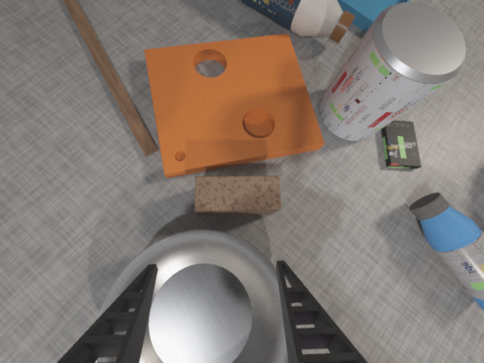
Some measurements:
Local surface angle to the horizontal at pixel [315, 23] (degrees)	76
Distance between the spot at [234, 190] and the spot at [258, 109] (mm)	103
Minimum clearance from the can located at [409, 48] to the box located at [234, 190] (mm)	95
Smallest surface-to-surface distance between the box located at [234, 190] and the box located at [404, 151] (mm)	136
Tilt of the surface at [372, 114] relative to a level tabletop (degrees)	90
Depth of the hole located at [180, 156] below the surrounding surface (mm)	4
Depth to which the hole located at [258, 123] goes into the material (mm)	12
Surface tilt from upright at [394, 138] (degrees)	90
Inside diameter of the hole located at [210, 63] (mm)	37
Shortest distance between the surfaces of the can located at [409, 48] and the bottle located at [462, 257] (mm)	83
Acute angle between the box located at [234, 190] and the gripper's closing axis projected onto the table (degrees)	0
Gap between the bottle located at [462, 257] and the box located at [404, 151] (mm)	34
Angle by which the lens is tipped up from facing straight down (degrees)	16
